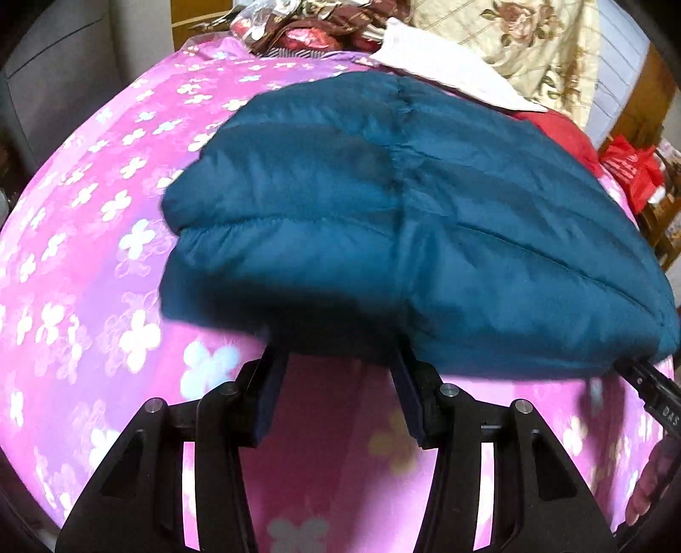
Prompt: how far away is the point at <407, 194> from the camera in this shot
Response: ~0.105 meters.

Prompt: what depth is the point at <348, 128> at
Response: ~0.116 meters.

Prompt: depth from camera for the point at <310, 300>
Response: ~0.092 meters.

